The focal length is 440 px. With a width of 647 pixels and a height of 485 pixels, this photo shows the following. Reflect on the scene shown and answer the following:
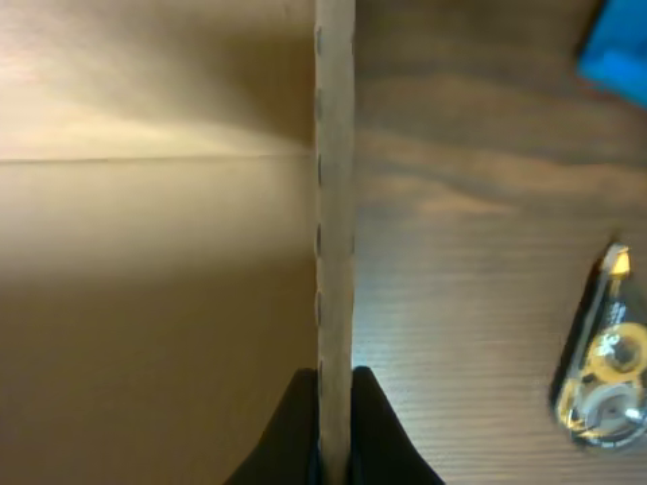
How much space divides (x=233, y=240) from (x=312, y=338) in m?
0.051

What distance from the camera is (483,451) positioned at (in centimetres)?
20.8

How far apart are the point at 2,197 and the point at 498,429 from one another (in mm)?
236

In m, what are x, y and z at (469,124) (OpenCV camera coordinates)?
(0.057, -0.046, 0.166)

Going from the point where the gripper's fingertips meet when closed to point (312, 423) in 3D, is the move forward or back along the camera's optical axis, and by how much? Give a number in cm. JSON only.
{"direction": "back", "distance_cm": 2.4}

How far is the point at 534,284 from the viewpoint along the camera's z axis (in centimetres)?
18.6

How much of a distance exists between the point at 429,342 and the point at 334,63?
152 mm

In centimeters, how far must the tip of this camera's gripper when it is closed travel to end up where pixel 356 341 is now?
9.3

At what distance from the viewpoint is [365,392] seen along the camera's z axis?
7.9 cm

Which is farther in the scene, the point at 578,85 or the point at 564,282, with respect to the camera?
the point at 564,282

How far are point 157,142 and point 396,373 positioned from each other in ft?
0.451

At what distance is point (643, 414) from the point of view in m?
0.192

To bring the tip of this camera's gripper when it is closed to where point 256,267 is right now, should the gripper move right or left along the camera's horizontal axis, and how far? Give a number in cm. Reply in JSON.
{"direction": "left", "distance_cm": 3.0}

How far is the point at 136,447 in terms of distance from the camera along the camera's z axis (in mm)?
188

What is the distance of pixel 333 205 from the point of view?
0.228 ft

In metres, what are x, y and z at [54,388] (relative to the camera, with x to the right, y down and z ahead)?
(-0.110, 0.060, 0.183)

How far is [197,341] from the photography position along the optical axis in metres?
0.179

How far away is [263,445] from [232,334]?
119 mm

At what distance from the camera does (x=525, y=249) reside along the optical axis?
0.596ft

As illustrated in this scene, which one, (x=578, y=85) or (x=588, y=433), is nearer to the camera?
(x=578, y=85)

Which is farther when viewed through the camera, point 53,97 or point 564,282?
point 564,282

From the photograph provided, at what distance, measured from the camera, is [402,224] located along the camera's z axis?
175mm

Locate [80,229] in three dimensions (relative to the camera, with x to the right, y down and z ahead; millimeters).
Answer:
(-94, -5, 173)

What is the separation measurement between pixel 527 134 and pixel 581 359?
101mm

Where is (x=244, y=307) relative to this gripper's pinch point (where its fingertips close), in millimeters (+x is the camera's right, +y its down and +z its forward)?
(-35, -8, 82)
